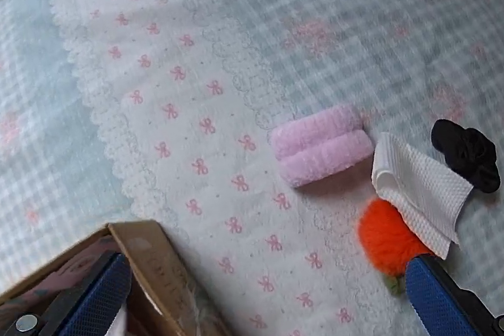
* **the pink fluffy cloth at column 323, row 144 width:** 5.0 cm
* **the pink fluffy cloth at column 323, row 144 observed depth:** 25.8 cm
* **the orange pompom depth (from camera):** 23.6 cm
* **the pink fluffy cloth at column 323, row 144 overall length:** 7.5 cm
